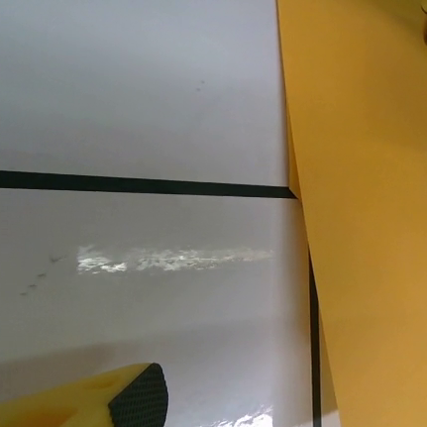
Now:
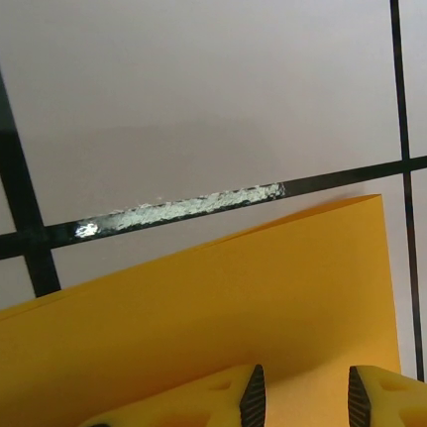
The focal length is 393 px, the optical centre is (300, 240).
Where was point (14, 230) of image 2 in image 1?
out of view
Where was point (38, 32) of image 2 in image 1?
out of view
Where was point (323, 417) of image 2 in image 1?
[410, 112]
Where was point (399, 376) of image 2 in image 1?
on the gripper
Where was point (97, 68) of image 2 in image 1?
out of view
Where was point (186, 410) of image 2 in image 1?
on the gripper
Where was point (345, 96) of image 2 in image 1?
out of view
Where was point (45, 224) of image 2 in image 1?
out of view
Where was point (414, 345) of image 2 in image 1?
out of view
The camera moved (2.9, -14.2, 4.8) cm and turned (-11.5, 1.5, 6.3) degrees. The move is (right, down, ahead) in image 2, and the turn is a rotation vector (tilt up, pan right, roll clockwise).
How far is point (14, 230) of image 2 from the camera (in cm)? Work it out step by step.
Match in image 1: out of view, so can't triangulate
Estimated depth: about 6.3 cm
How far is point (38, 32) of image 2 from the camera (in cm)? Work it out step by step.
Match in image 1: out of view, so can't triangulate
Estimated depth: about 6.3 cm
